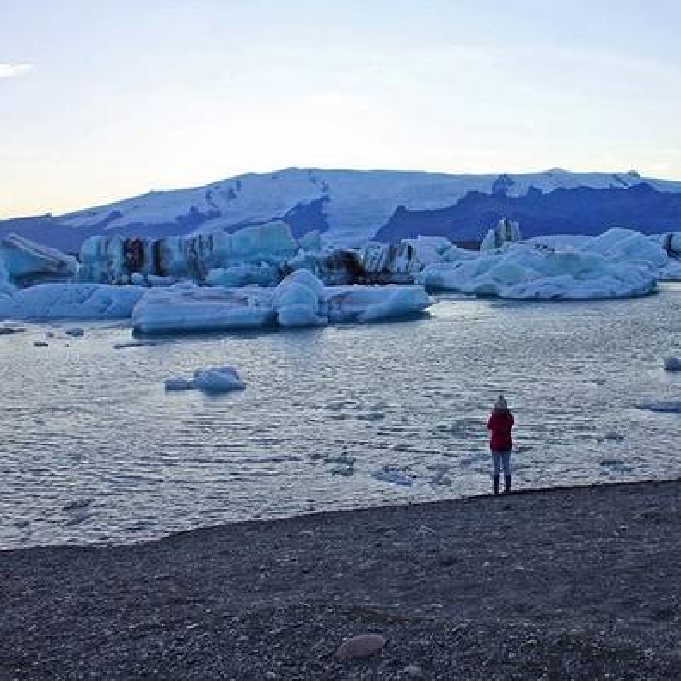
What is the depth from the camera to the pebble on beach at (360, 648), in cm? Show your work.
Opposite edges: (337, 648), (385, 645)
Actual size across the view ≈ 23.5 cm
Size in the image = √((385 - 337)² + (648 - 645)²) = 48 px
Focal length ≈ 960 px
Distance from the camera = focal length · actual size / size in the image = 960 · 23.5 / 48 = 470.0 cm
